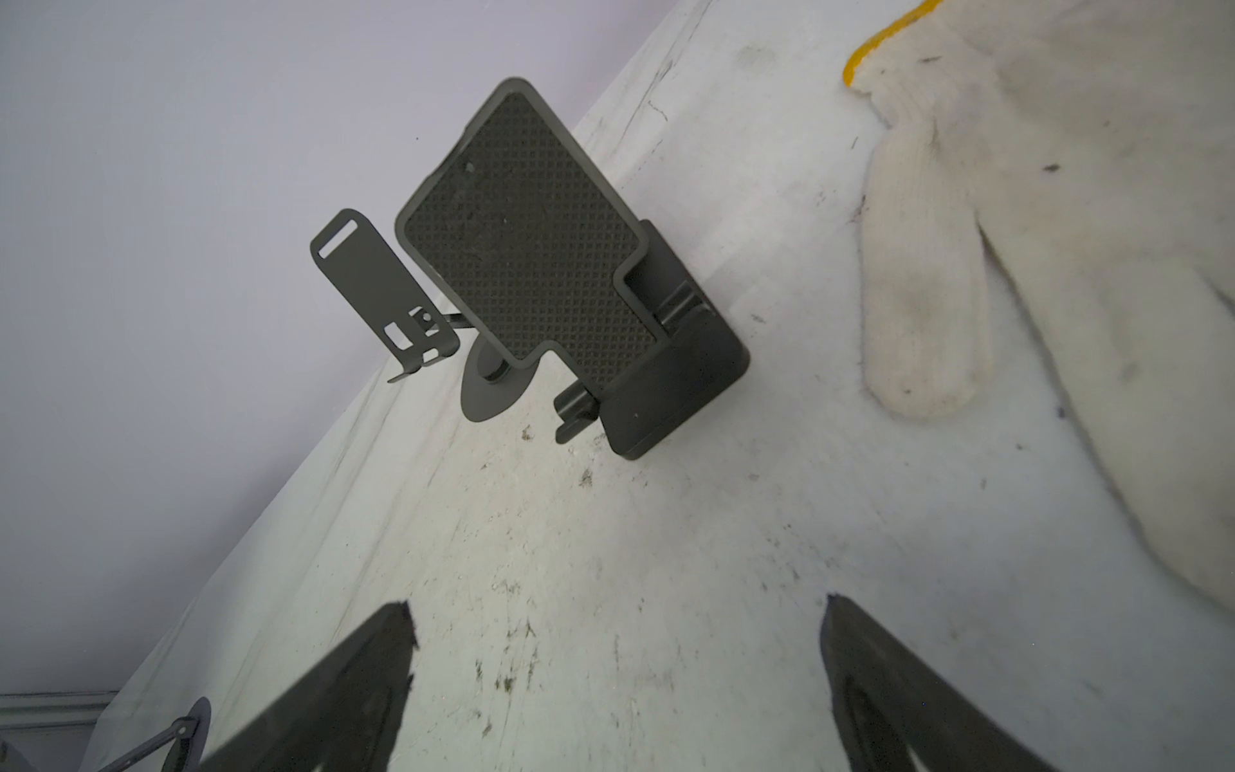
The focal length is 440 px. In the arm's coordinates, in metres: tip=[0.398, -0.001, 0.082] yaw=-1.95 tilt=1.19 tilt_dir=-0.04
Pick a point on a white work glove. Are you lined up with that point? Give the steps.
White work glove: pixel (1057, 110)
Spot straight below the gripper: (740, 640)
Offset right in the picture ≈ 0.133 m
Offset up in the picture ≈ 0.124 m
Picture right, in the arm's axes = (cos(yaw), sin(yaw)) = (cos(-1.95), sin(-1.95)) = (-0.370, -0.929)
Picture up, in the arm's axes = (-sin(yaw), cos(yaw)) = (0.929, -0.370)
Move = offset right × picture right + offset up × picture up = 0.133 × (-0.370, -0.929) + 0.124 × (0.929, -0.370) = (0.066, -0.169) m
New position = tip + move = (0.398, -0.001) + (0.066, -0.169) = (0.464, -0.170) m
Distance to move = √(0.066² + (-0.169)²) = 0.181 m
Lined up (within 0.02 m)? 0.181 ≥ 0.02, so no
